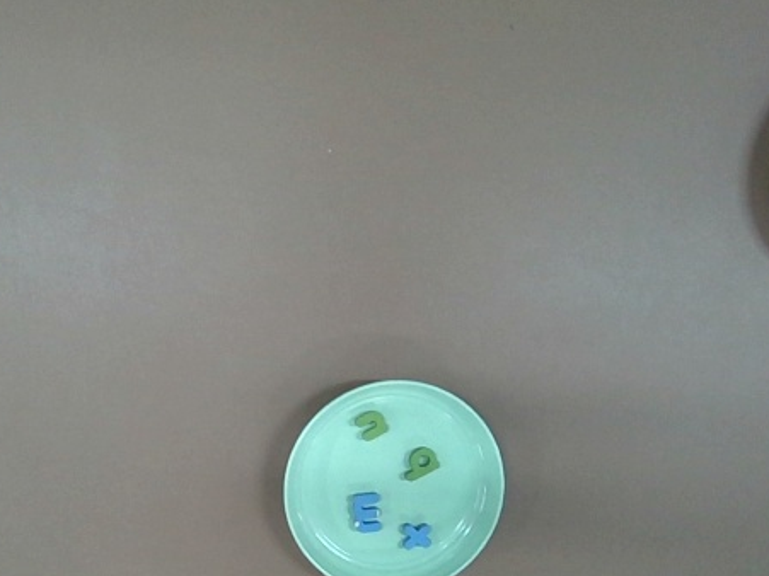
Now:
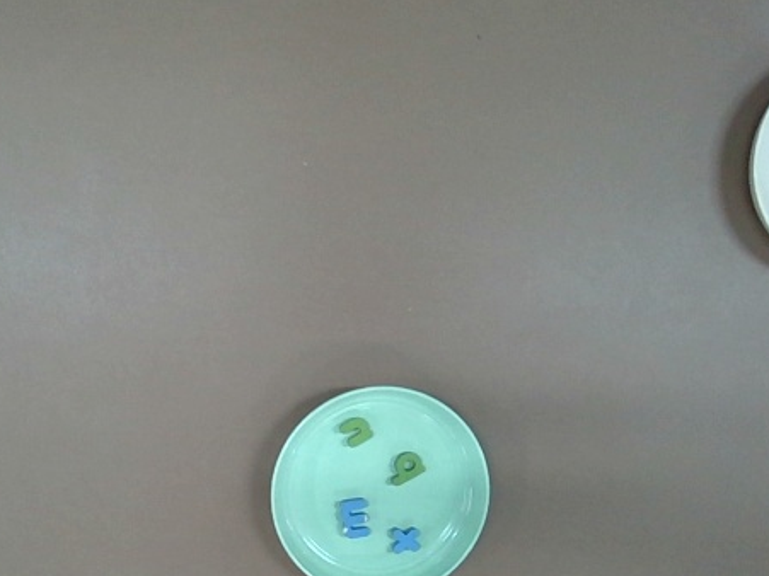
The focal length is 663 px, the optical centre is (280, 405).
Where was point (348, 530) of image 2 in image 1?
[360, 525]
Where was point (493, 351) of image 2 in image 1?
[513, 348]
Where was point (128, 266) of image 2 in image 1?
[146, 250]
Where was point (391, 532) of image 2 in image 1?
[403, 527]
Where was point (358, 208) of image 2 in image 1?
[382, 198]
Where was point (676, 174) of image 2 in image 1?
[704, 174]
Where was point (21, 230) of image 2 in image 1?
[37, 209]
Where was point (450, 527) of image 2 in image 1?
[463, 524]
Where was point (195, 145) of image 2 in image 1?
[218, 127]
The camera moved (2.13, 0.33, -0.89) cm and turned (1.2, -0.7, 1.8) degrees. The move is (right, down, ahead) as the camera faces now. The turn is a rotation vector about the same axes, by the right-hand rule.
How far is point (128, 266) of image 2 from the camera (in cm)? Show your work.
Match in image 1: (146, 250)
Lens distortion: small
Corrected for the turn = (146, 250) rotated by (-1.2, 0.7, -1.8) degrees = (150, 269)
Shift in x = 150 - 128 = 22 px
Pixels from centre = 150 - 280 = -130 px
Depth = (focal length * move right - pixels from centre * move ahead) / shift = (663 * 2.13 - (-130) * (-0.89)) / 22 = (1412.19 - 115.7) / 22 = 1296.49 / 22 = 58.9 cm
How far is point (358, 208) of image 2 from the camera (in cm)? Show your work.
Match in image 1: (382, 198)
Lens distortion: small
Corrected for the turn = (382, 198) rotated by (-1.2, 0.7, -1.8) degrees = (383, 210)
Shift in x = 383 - 358 = 25 px
Pixels from centre = 383 - 280 = 103 px
Depth = (focal length * move right - pixels from centre * move ahead) / shift = (663 * 2.13 - 103 * (-0.89)) / 25 = (1412.19 - (-91.67)) / 25 = 1503.86 / 25 = 60.2 cm
